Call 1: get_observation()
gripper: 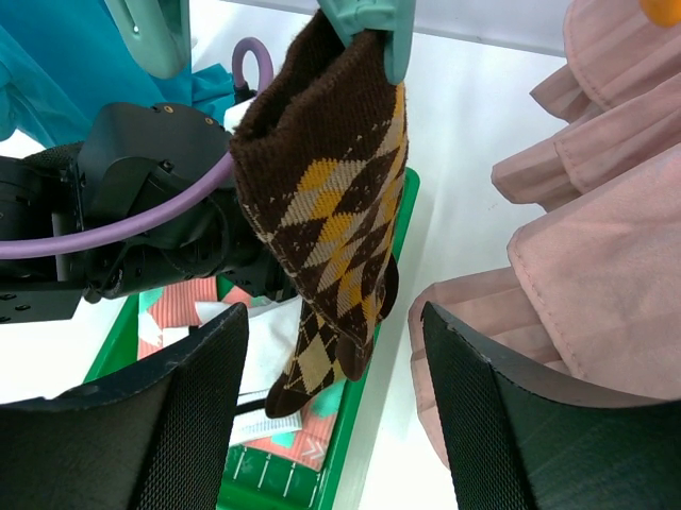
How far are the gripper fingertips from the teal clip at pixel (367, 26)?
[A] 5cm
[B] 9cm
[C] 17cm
[B] 9cm

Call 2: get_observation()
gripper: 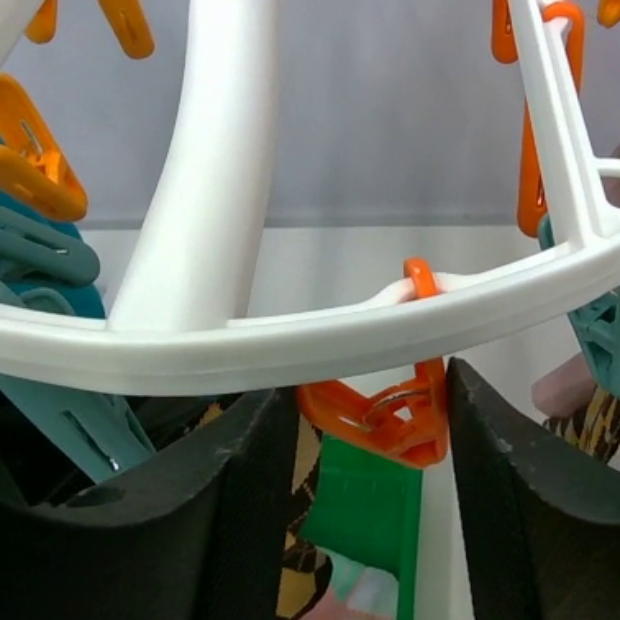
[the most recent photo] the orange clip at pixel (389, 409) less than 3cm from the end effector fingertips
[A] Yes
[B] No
[A] Yes

